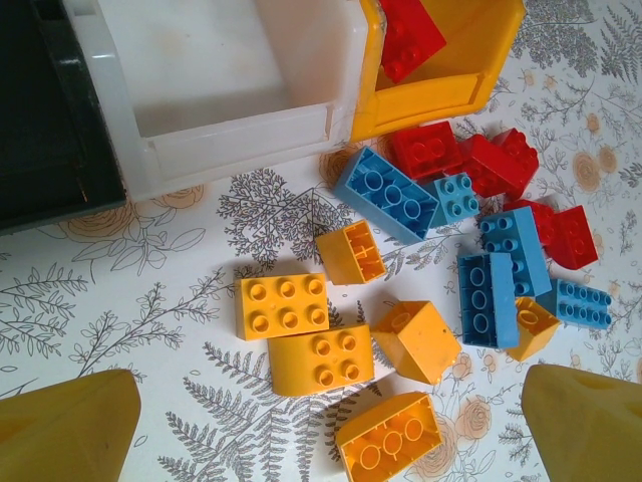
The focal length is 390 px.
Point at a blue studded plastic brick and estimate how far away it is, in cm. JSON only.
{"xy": [371, 185], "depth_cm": 24.7}
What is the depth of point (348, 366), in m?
0.215
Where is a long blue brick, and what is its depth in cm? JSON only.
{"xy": [509, 231], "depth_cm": 28.1}
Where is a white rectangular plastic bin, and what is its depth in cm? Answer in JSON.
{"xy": [215, 89], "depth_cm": 22.6}
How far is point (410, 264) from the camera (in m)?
0.270
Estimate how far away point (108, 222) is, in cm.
19.6
